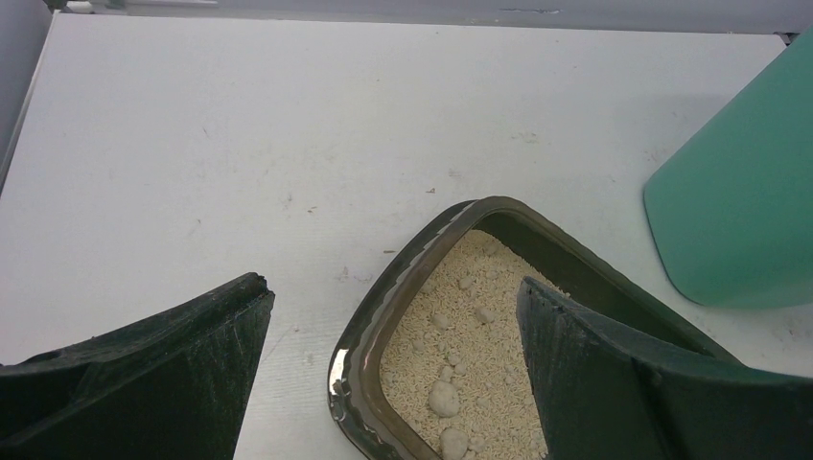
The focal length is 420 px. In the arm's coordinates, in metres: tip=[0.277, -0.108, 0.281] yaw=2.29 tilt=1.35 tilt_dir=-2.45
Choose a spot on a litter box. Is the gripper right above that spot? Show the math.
Litter box: at (377, 430)
Going straight down, the gripper lands at: (365, 359)
Offset right in the image ≈ 0.011 m
Offset up in the image ≈ -0.045 m
Image right, in the arm's axes = (cos(yaw), sin(yaw)) = (cos(2.29), sin(2.29)) = (-0.659, 0.752)
Image up, in the arm's axes = (-sin(yaw), cos(yaw)) = (-0.752, -0.659)
Move = offset right × image right + offset up × image up = 0.011 × (-0.659, 0.752) + (-0.045) × (-0.752, -0.659) = (0.027, 0.038) m
Goal = tip + move = (0.277, -0.108) + (0.027, 0.038) = (0.304, -0.070) m
Distance to move = √(0.027² + 0.038²) = 0.047 m
Lined up (within 0.02 m)? 0.047 ≥ 0.02, so no
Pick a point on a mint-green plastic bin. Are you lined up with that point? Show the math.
Mint-green plastic bin: at (730, 191)
Going straight down, the gripper lands at: (365, 359)
Offset right in the image ≈ 0.328 m
Offset up in the image ≈ 0.159 m
Image right, in the arm's axes = (cos(yaw), sin(yaw)) = (cos(2.29), sin(2.29)) = (-0.659, 0.752)
Image up, in the arm's axes = (-sin(yaw), cos(yaw)) = (-0.752, -0.659)
Move = offset right × image right + offset up × image up = 0.328 × (-0.659, 0.752) + 0.159 × (-0.752, -0.659) = (-0.336, 0.142) m
Goal = tip + move = (0.277, -0.108) + (-0.336, 0.142) = (-0.059, 0.034) m
Distance to move = √((-0.336)² + 0.142²) = 0.365 m
Lined up (within 0.02 m)? 0.365 ≥ 0.02, so no
